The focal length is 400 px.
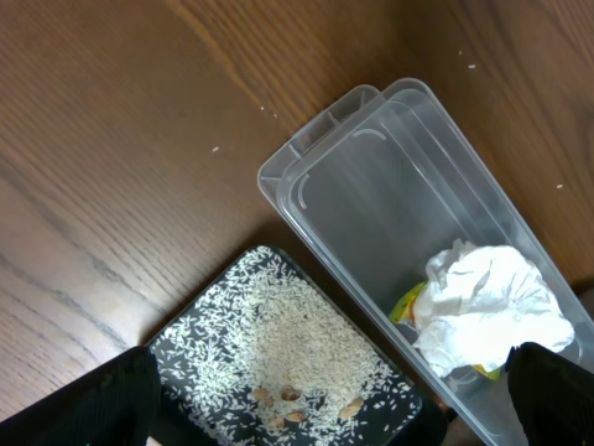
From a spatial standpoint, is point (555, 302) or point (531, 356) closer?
point (531, 356)

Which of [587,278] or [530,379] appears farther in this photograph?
[587,278]

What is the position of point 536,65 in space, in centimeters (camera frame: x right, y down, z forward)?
(24.6, -16.3, 39.1)

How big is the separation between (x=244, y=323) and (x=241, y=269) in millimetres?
52

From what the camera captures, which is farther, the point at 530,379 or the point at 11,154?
the point at 11,154

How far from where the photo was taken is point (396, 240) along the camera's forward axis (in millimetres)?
390

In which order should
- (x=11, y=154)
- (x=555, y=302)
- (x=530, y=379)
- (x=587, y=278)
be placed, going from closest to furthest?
(x=530, y=379), (x=555, y=302), (x=11, y=154), (x=587, y=278)

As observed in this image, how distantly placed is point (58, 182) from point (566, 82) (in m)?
0.49

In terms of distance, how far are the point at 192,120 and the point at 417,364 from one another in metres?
0.31

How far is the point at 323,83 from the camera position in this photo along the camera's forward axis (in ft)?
1.20

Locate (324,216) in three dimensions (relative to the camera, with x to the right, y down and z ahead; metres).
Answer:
(0.027, -0.006, 0.378)

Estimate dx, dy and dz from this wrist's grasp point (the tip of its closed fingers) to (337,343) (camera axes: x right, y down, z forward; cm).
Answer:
(3.3, 8.4, 29.6)

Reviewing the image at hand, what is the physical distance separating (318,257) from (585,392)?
1.040 ft

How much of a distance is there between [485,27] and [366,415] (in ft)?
1.34

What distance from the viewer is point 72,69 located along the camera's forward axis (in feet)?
1.11

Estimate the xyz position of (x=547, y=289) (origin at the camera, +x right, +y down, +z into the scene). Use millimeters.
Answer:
(201, 53, 305)

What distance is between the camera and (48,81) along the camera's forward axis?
0.34m

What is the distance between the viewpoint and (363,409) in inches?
15.87

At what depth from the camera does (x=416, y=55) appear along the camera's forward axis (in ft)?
1.23

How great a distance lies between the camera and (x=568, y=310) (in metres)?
0.33

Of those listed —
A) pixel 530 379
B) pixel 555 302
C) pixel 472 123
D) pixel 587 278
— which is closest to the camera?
pixel 530 379

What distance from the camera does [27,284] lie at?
0.35 metres

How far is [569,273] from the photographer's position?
42.2 centimetres

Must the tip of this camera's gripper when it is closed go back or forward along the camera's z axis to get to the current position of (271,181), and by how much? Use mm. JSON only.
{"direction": "forward", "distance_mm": 274}

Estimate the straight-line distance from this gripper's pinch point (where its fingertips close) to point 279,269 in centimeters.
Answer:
28.2

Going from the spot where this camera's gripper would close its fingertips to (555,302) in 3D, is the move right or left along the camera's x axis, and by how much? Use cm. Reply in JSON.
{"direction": "right", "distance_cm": 19.8}

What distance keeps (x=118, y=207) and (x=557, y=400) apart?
1.154ft
